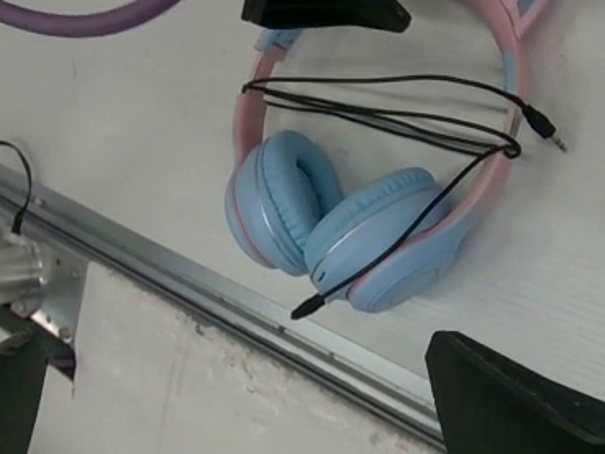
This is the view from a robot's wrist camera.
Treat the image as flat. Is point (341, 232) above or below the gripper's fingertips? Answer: above
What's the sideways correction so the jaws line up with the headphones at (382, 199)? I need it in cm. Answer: 7.7 right
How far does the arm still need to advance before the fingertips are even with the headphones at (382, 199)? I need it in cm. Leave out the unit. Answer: 16.1
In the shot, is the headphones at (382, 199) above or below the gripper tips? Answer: above
